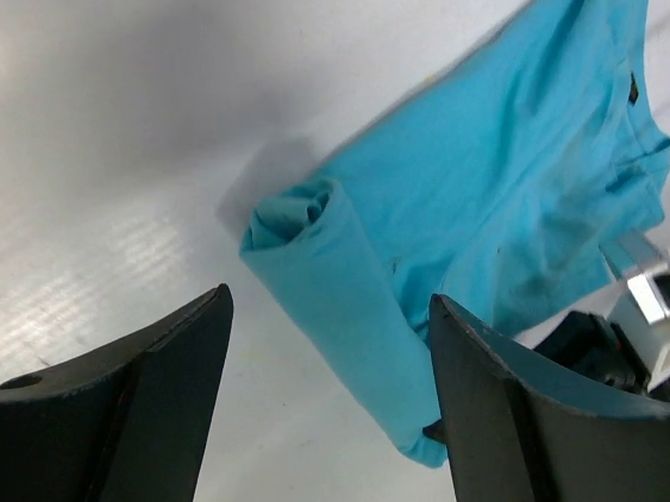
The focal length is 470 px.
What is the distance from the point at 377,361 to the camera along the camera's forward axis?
24.3cm

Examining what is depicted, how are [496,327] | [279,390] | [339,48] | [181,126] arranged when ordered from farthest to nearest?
[496,327], [279,390], [339,48], [181,126]

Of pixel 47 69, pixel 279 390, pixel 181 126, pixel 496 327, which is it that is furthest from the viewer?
pixel 496 327

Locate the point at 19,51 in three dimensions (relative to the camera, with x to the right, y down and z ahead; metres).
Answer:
(-0.107, -0.067, 0.158)

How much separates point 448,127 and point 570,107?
0.088m

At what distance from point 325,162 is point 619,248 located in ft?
0.573

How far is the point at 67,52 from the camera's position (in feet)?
0.539

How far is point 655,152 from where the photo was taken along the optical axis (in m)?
0.353

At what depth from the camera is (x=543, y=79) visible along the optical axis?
0.866 feet

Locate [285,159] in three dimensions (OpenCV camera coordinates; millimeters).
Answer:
(-23, -43, 219)

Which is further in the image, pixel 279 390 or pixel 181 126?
pixel 279 390

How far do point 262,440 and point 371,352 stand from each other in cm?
9.6

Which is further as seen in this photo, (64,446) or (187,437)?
(187,437)

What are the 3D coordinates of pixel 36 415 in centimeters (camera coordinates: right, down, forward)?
(-3.8, 2.1, 5.9)

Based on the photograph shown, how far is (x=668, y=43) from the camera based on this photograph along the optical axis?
327 mm

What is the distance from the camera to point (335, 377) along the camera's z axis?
0.941 ft

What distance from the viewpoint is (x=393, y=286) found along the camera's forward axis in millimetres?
275

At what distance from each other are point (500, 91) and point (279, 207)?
0.149m

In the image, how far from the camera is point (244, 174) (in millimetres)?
212

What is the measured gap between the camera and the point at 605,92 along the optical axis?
0.983 feet

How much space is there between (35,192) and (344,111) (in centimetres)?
13.5

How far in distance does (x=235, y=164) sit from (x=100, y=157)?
2.11 inches

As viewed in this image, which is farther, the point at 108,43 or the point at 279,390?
the point at 279,390
